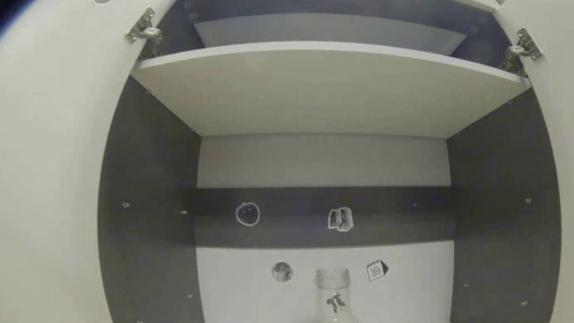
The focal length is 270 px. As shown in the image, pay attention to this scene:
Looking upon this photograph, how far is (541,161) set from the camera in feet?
0.710

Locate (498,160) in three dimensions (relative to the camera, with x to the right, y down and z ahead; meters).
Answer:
(0.322, -0.016, 0.315)

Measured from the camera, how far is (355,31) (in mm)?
410

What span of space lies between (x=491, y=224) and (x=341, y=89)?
33.7 centimetres

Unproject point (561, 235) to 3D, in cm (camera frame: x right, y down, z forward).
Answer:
(30.2, 8.0, 16.1)

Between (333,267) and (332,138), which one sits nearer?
(333,267)

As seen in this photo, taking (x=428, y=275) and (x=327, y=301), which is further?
(x=428, y=275)

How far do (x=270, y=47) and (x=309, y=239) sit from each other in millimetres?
376

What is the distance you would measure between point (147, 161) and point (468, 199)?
0.538 meters

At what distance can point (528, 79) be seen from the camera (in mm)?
230

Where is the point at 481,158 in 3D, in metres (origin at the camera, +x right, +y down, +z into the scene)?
(0.327, -0.018, 0.363)

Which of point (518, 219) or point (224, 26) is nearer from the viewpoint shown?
point (518, 219)

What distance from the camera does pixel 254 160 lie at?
20.56 inches

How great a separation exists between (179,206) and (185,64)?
0.833 feet

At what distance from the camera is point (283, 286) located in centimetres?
45.0

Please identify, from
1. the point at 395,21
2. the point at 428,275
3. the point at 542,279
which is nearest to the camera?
the point at 542,279

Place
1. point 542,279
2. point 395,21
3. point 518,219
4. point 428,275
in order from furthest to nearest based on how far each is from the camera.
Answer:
point 428,275 → point 395,21 → point 518,219 → point 542,279

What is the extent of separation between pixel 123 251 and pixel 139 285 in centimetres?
5.7

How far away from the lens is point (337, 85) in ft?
1.102

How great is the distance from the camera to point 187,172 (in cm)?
45.7

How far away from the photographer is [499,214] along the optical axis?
0.299 metres

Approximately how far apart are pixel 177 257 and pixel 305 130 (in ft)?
1.125

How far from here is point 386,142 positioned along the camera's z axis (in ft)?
1.716
